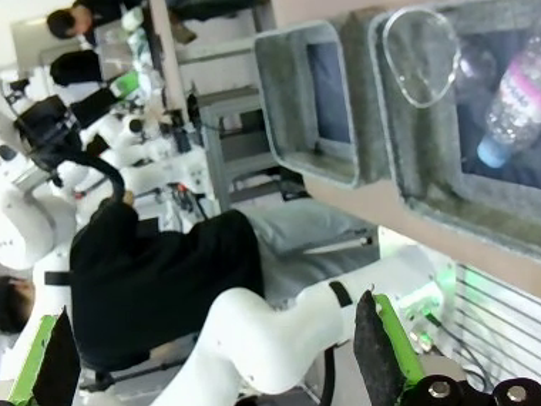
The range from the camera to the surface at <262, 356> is 79.2 cm.
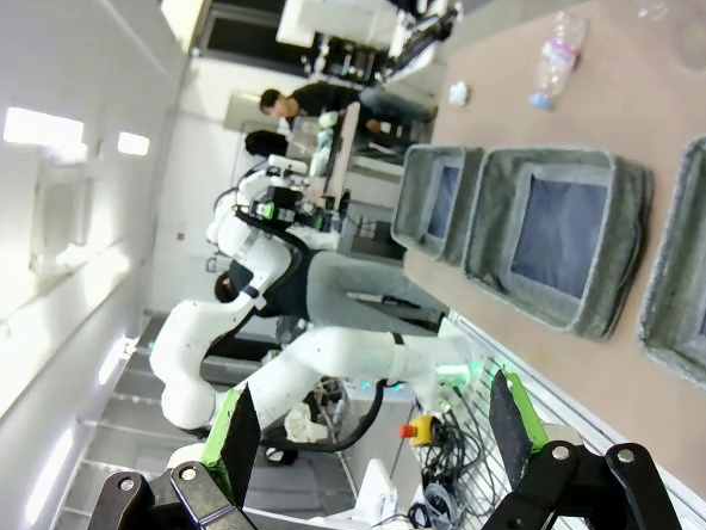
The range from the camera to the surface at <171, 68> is 511.8 cm.
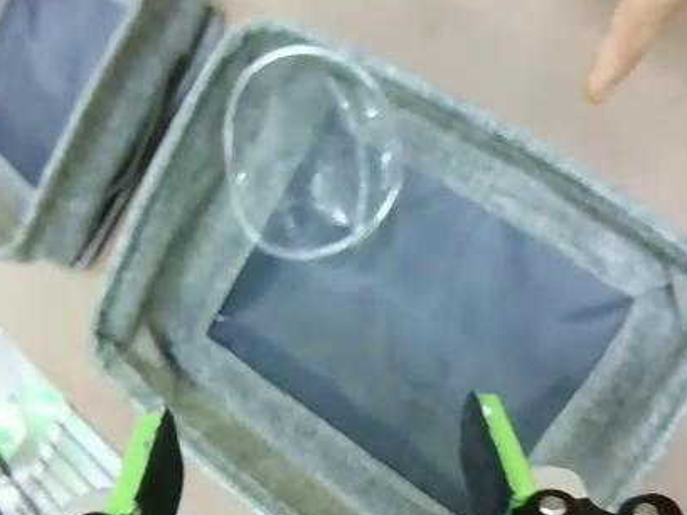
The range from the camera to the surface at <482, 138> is 30.0 cm.
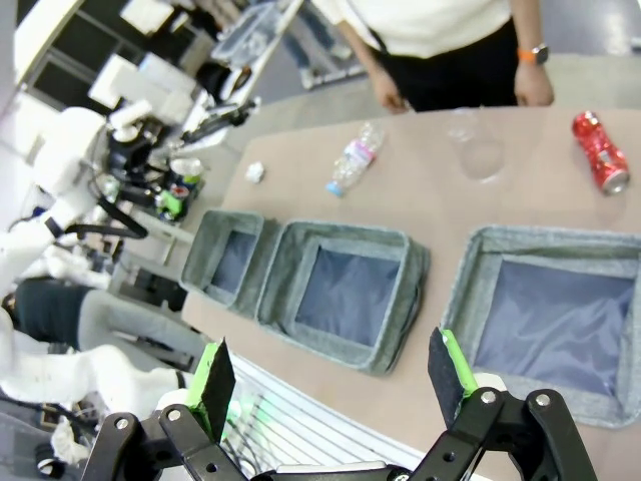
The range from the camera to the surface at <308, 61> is 266.9 cm.
